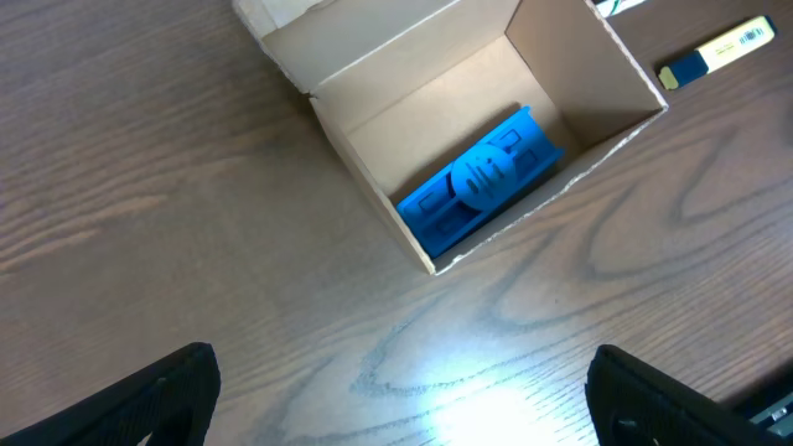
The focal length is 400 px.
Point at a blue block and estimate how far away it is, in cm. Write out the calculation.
Location: (450, 206)
Edges: (460, 157), (499, 207)
Apparent span = sqrt((499 - 460)^2 + (207 - 157)^2) = 63 px
True span ≈ 5.1 cm
Depth = focal length * true span / apparent span = 400 * 5.1 / 63 = 32.4 cm
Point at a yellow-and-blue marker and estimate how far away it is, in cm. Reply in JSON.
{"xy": [752, 35], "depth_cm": 36.0}
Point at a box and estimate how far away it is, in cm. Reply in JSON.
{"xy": [416, 69], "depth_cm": 32.7}
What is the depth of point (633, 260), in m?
0.351
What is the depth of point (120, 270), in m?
0.331
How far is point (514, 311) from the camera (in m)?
0.342
